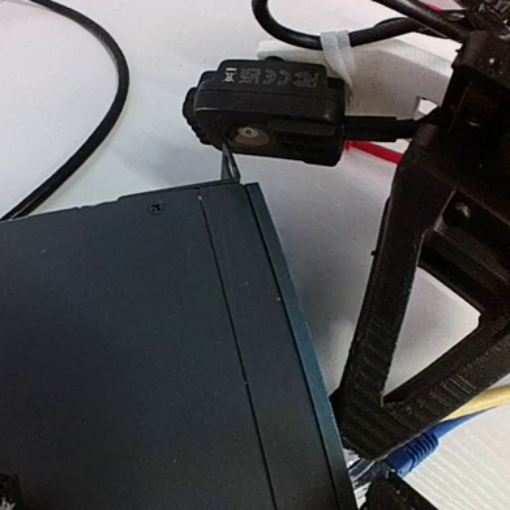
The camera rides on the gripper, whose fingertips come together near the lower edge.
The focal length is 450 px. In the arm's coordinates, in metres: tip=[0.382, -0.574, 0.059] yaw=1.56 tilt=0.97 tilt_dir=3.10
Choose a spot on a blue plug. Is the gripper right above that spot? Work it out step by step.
Blue plug: pixel (420, 450)
Going straight down, the gripper lands at: (192, 507)
Offset right in the image ≈ 0.075 m
Offset up in the image ≈ 0.013 m
Image right, in the arm's axes = (cos(yaw), sin(yaw)) = (cos(1.56), sin(1.56)) = (0.011, 1.000)
Image up, in the arm's axes = (-sin(yaw), cos(yaw)) = (-1.000, 0.011)
Move = offset right × image right + offset up × image up = 0.075 × (0.011, 1.000) + 0.013 × (-1.000, 0.011) = (-0.012, 0.075) m
Target = tip + move = (0.382, -0.574) + (-0.012, 0.075) = (0.370, -0.499) m
Length of the move = √((-0.012)² + 0.075²) = 0.076 m
Lined up (within 0.02 m)? 0.076 ≥ 0.02, so no
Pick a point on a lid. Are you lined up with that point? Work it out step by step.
Lid: pixel (51, 401)
Going straight down, the gripper lands at: (192, 507)
Offset right in the image ≈ -0.036 m
Offset up in the image ≈ 0.026 m
Image right, in the arm's axes = (cos(yaw), sin(yaw)) = (cos(1.56), sin(1.56)) = (0.011, 1.000)
Image up, in the arm's axes = (-sin(yaw), cos(yaw)) = (-1.000, 0.011)
Move = offset right × image right + offset up × image up = -0.036 × (0.011, 1.000) + 0.026 × (-1.000, 0.011) = (-0.026, -0.036) m
Target = tip + move = (0.382, -0.574) + (-0.026, -0.036) = (0.356, -0.610) m
Length of the move = √((-0.026)² + (-0.036)²) = 0.044 m
Lined up (within 0.02 m)? 0.044 ≥ 0.02, so no
